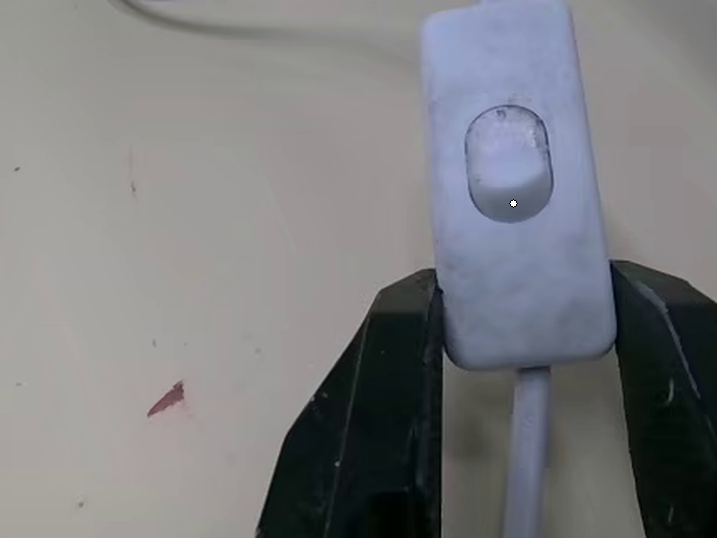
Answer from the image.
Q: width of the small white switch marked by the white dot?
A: 1.1 cm
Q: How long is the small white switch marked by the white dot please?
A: 1.7 cm
